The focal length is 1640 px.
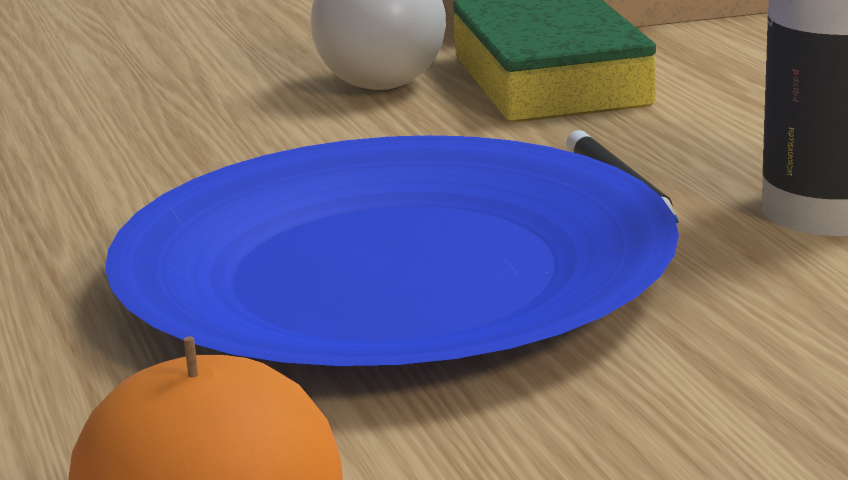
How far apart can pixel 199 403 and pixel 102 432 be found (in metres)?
0.026

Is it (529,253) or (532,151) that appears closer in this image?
(529,253)

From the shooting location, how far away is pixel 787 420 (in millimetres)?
502

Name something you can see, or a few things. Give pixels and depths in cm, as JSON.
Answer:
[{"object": "sponge", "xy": [554, 57], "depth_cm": 75.3}]

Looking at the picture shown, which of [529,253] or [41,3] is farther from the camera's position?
[41,3]

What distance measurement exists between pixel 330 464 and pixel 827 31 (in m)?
0.284

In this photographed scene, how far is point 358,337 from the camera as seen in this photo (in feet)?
1.834

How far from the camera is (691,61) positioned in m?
0.835

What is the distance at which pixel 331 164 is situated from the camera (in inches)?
26.94

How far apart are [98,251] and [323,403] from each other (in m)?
0.163

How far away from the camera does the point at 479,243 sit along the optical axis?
627mm

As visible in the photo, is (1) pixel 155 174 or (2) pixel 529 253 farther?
(1) pixel 155 174

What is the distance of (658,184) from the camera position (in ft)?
2.243

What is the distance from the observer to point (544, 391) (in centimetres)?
52.6

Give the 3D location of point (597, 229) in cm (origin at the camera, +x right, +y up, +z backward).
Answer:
(6.5, 0.4, -61.7)

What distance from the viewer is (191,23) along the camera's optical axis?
3.112ft

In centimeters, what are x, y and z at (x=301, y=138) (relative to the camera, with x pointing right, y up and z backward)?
(-5.7, 4.7, -75.8)

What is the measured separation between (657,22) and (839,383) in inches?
16.10
